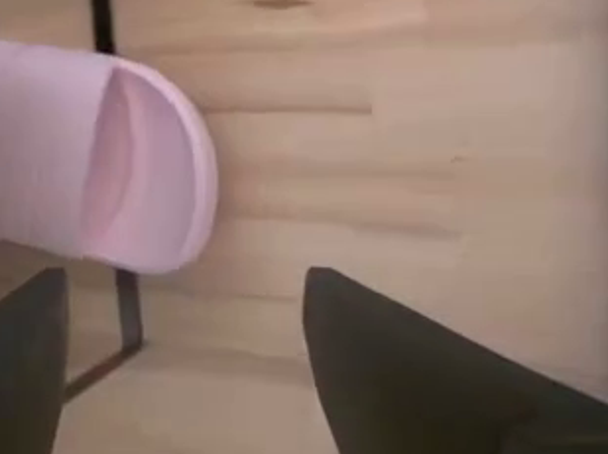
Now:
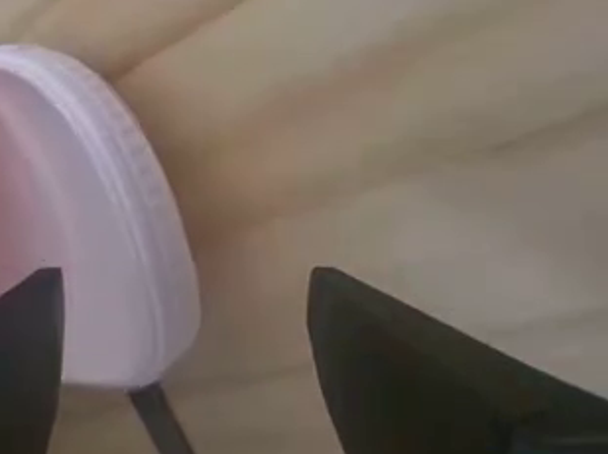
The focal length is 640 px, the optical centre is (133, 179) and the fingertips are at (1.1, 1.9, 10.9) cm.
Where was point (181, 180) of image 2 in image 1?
[220, 182]
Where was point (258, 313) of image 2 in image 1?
[225, 260]
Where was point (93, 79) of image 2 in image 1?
[195, 112]
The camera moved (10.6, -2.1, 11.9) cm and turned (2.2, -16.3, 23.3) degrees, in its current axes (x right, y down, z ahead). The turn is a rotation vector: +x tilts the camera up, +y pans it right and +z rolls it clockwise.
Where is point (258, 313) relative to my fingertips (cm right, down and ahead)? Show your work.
Same point in image 1: (225, 260)
Lens distortion: small
Corrected for the turn = (225, 260) rotated by (-2.2, 16.3, -23.3) degrees = (454, 207)
Shift in x = 454 - 258 = 196 px
Pixels from centre = 454 - 133 = 321 px
Depth = (focal length * move right - pixels from centre * move ahead) / shift = (640 * 10.6 - 321 * 11.9) / 196 = (6784 - 3819.9) / 196 = 2964.1 / 196 = 15.1 cm
Right of the camera = (x - centre x) * depth / focal length = (258 - 133) * 15.1 / 640 = 2.9 cm
Down from the camera = (y - centre y) * depth / focal length = (313 - 179) * 15.1 / 640 = 3.2 cm
Offset = (right, down, depth) - fingertips = (2.9, 3.2, 15.1) - (1.1, 1.9, 10.9) = (1.8, 1.3, 4.2) cm
Between the fingers? no
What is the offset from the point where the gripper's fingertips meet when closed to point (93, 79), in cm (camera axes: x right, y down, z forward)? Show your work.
Same point in image 1: (195, 112)
Lens distortion: small
Corrected for the turn = (195, 112) rotated by (-2.2, 16.3, -23.3) degrees = (354, 74)
Shift in x = 354 - 93 = 261 px
Pixels from centre = 354 - 133 = 221 px
Depth = (focal length * move right - pixels from centre * move ahead) / shift = (640 * 10.6 - 221 * 11.9) / 261 = (6784 - 2629.9) / 261 = 4154.1 / 261 = 15.9 cm
Right of the camera = (x - centre x) * depth / focal length = (93 - 133) * 15.9 / 640 = -1.0 cm
Down from the camera = (y - centre y) * depth / focal length = (79 - 179) * 15.9 / 640 = -2.5 cm
Offset = (right, down, depth) - fingertips = (-1.0, -2.5, 15.9) - (1.1, 1.9, 10.9) = (-2.1, -4.4, 5.0) cm
Between the fingers? no
